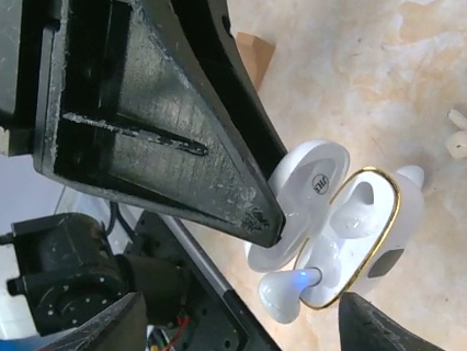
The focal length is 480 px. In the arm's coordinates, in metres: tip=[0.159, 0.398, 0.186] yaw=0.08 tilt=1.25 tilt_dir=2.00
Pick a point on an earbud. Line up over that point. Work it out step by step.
Earbud: at (283, 285)
Going straight down, the gripper lands at: (277, 305)
Offset right in the image ≈ 0.002 m
Offset up in the image ≈ 0.006 m
Image right, in the arm's axes = (cos(yaw), sin(yaw)) = (cos(0.08), sin(0.08)) = (0.997, 0.080)
Image up, in the arm's axes = (-sin(yaw), cos(yaw)) = (-0.080, 0.997)
Move = offset right * image right + offset up * image up = 0.002 * (0.997, 0.080) + 0.006 * (-0.080, 0.997) = (0.002, 0.006) m
New position = tip + move = (0.159, 0.398) + (0.002, 0.006) = (0.161, 0.404) m
Distance to move = sqrt(0.002^2 + 0.006^2) = 0.006 m
Lined up already (within 0.02 m)? 0.006 < 0.02, so yes
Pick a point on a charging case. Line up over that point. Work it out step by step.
Charging case: at (353, 216)
Going straight down, the gripper lands at: (277, 305)
Offset right in the image ≈ 0.025 m
Offset up in the image ≈ 0.028 m
Image right, in the arm's axes = (cos(yaw), sin(yaw)) = (cos(0.08), sin(0.08)) = (0.997, 0.080)
Image up, in the arm's axes = (-sin(yaw), cos(yaw)) = (-0.080, 0.997)
Move = offset right * image right + offset up * image up = 0.025 * (0.997, 0.080) + 0.028 * (-0.080, 0.997) = (0.023, 0.030) m
New position = tip + move = (0.159, 0.398) + (0.023, 0.030) = (0.182, 0.428) m
Distance to move = sqrt(0.023^2 + 0.030^2) = 0.038 m
Lined up already (within 0.02 m)? 0.038 >= 0.02, so no
